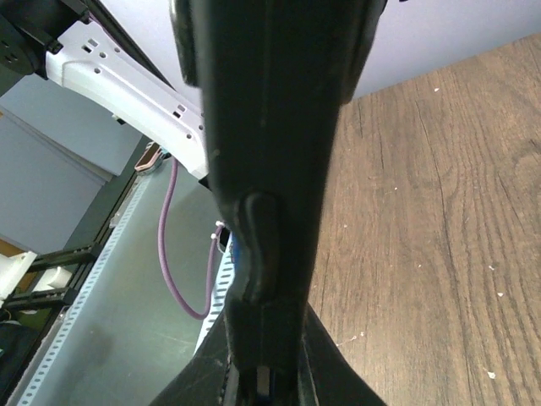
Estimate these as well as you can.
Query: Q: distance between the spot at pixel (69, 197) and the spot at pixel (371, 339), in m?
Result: Around 3.458 m.
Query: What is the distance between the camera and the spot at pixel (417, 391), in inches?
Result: Around 10.9 in.
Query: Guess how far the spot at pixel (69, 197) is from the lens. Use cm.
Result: Depth: 313.2 cm.
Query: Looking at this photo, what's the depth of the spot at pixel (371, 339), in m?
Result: It's 0.322 m away.
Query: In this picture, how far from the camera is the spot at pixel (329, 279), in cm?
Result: 38.9 cm.
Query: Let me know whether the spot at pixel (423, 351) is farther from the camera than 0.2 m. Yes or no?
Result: Yes.
